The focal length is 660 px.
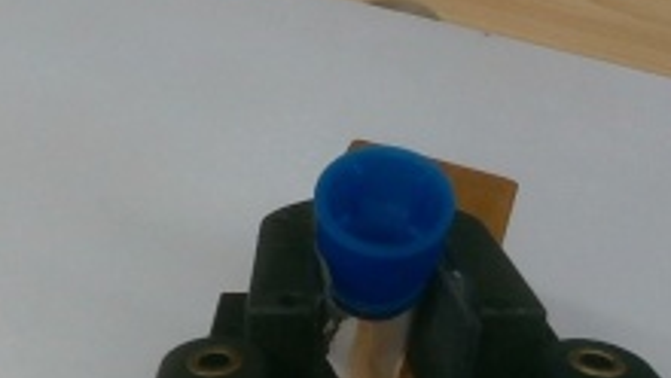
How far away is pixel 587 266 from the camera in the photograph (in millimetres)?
219

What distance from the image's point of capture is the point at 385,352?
93 millimetres

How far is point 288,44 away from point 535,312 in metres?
0.235

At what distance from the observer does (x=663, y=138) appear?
257 millimetres

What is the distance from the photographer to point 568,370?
0.070 m

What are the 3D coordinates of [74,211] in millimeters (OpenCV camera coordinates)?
(-94, 8, 234)

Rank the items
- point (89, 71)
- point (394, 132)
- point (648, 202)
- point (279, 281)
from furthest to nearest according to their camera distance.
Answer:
point (89, 71)
point (394, 132)
point (648, 202)
point (279, 281)

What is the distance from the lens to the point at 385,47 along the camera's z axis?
0.293m

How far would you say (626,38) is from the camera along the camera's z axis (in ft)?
1.070

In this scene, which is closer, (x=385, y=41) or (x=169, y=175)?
(x=169, y=175)

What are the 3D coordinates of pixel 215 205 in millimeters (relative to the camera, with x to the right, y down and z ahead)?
(-44, 6, 236)

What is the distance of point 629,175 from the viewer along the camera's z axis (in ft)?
0.803

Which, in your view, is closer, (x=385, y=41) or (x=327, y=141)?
(x=327, y=141)

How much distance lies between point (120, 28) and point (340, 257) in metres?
0.257

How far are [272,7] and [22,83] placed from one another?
116 millimetres

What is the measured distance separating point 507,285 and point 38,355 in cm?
16.7

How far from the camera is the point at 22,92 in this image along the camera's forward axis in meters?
0.275
